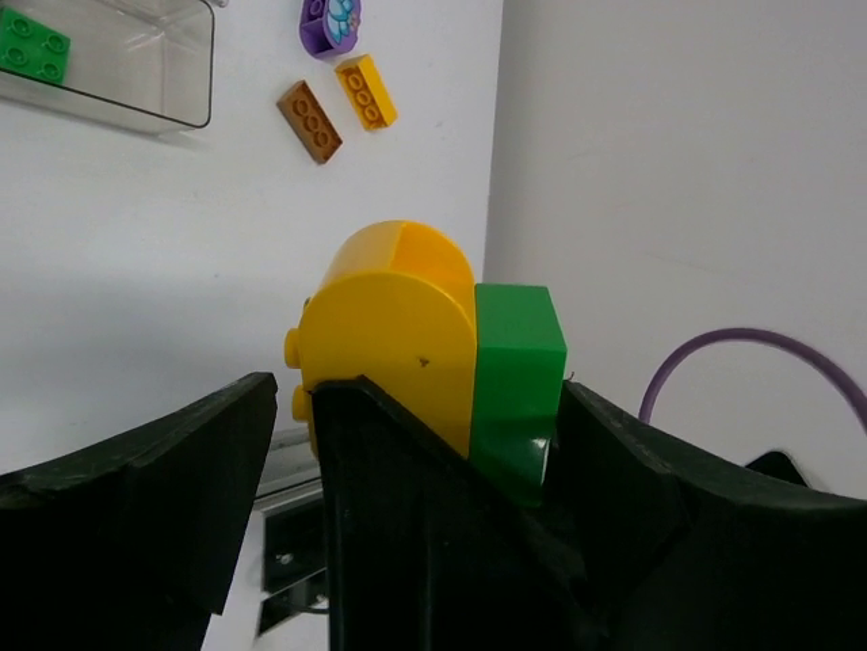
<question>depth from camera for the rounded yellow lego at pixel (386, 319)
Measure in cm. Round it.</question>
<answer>~11 centimeters</answer>
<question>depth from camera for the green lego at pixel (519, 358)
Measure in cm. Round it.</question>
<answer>~11 centimeters</answer>
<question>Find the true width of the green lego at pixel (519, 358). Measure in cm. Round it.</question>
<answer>~2 centimeters</answer>
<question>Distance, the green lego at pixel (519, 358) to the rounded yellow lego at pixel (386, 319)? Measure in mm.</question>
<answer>~29 millimeters</answer>
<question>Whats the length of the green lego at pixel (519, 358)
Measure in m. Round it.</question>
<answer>~0.05 meters</answer>
